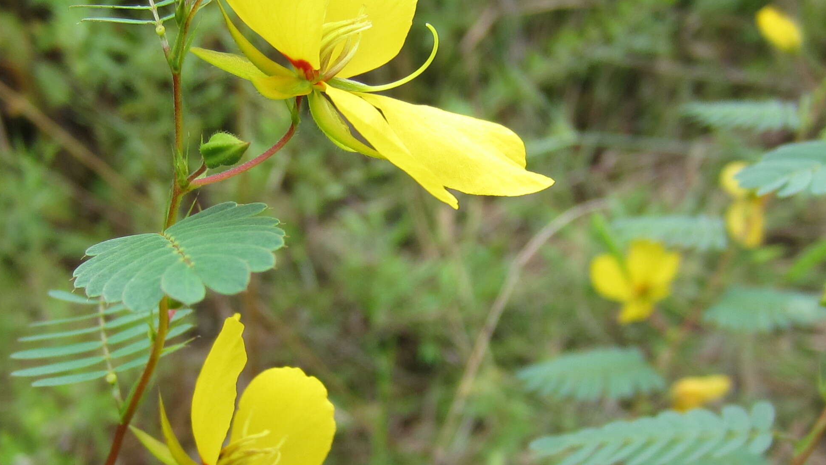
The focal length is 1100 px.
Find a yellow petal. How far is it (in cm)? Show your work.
Position in the image: (442, 146)
Edge pixels: (327, 94), (547, 187)
Apparent span = sqrt((547 - 327)**2 + (187 - 94)**2) = 239 px
True span ~ 2.6 cm
Distance from the camera = focal length * true span / apparent span = 1100 * 2.6 / 239 = 12.0 cm
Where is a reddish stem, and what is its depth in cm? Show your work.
Position in the image: (250, 162)
Edge pixels: (193, 189), (300, 121)
Apparent span = sqrt((300 - 193)**2 + (189 - 121)**2) = 127 px
True span ~ 1.2 cm
Distance from the camera = focal length * true span / apparent span = 1100 * 1.2 / 127 = 10.4 cm
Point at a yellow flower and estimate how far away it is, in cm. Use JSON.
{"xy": [345, 43], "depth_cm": 12.5}
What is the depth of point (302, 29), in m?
0.12
